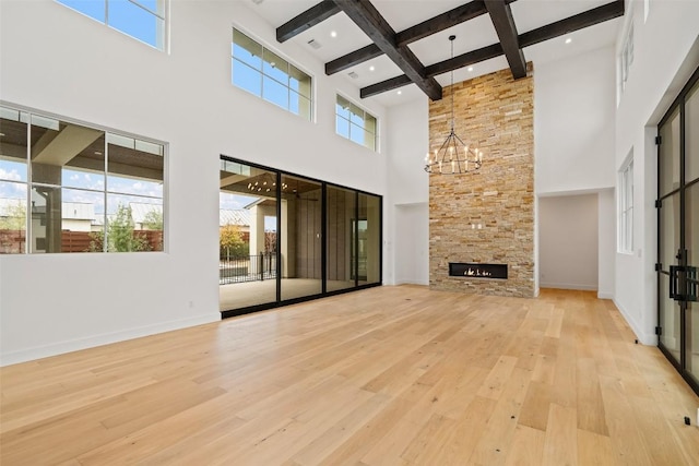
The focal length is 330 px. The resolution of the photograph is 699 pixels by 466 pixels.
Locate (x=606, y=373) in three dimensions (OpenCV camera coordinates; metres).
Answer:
(2.40, 1.31, 3.05)

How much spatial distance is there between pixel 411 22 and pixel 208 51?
354 cm

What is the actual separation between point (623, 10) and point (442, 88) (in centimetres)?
382

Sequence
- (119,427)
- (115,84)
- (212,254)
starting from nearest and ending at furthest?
1. (119,427)
2. (115,84)
3. (212,254)

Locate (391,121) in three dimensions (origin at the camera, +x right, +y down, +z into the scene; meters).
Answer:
(1.24, -3.30, 9.69)

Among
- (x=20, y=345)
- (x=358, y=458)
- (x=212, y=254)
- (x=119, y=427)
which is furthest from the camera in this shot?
(x=212, y=254)

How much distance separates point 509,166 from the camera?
760 cm

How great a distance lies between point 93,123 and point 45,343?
2496 millimetres

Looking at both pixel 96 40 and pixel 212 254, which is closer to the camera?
pixel 96 40

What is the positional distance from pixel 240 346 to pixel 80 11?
4274 millimetres

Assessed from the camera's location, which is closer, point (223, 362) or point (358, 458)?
point (358, 458)

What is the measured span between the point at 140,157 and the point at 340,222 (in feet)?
15.0

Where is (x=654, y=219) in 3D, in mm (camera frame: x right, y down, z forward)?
(3552, -152, 3811)

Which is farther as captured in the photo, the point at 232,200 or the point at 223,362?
the point at 232,200

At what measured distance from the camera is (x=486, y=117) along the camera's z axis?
7.92m

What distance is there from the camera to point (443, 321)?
16.7 feet

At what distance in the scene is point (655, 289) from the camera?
3.82 m

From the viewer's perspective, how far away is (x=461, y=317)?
5.41m

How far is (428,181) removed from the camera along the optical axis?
8.94 m

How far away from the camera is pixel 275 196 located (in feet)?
20.5

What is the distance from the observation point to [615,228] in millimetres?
6660

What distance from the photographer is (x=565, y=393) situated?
2635 mm

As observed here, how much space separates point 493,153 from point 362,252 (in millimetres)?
4050
